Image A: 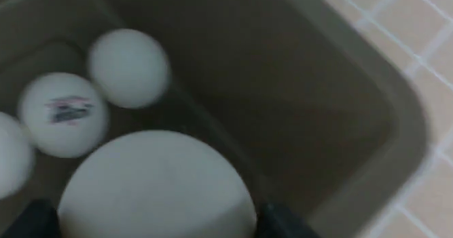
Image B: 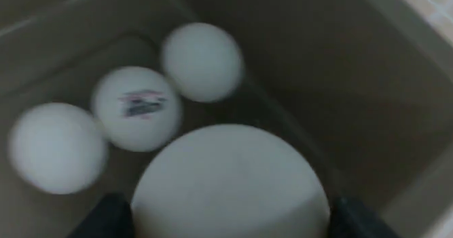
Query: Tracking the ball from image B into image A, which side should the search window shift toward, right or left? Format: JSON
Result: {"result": "left"}
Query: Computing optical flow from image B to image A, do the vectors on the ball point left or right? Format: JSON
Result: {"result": "left"}
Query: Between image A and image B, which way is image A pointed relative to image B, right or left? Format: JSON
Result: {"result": "right"}
